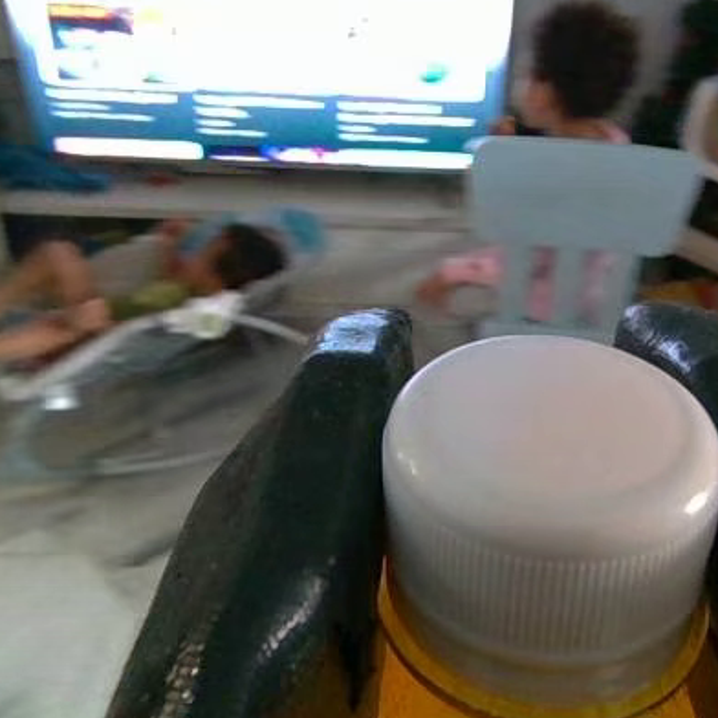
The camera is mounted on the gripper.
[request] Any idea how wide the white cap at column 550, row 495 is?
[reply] Roughly 1.1 inches.
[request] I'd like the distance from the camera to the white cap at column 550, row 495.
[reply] Roughly 2.3 inches.
